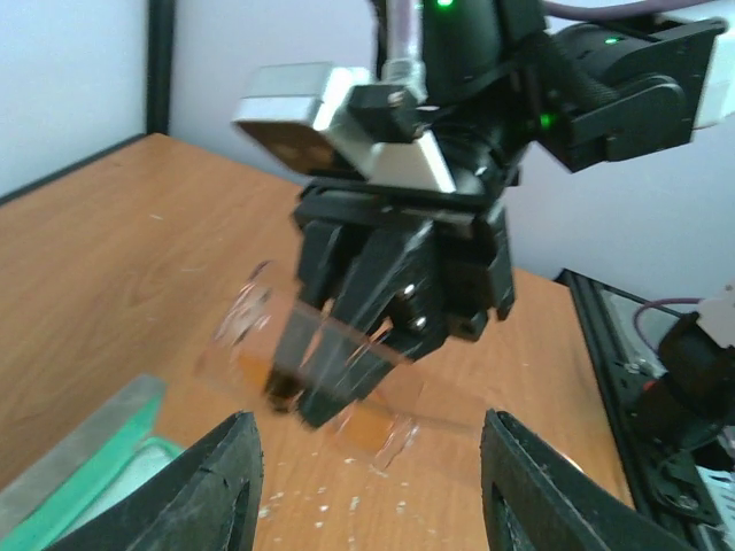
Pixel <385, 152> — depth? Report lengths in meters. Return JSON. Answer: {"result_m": 0.172}
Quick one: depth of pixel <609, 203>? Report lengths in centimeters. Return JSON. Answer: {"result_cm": 67.9}
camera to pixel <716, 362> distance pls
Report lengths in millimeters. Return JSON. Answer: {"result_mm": 402}
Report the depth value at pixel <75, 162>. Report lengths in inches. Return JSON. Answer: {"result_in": 24.0}
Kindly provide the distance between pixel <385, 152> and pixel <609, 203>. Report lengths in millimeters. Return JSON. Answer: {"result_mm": 629}
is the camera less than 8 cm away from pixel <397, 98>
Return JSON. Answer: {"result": false}
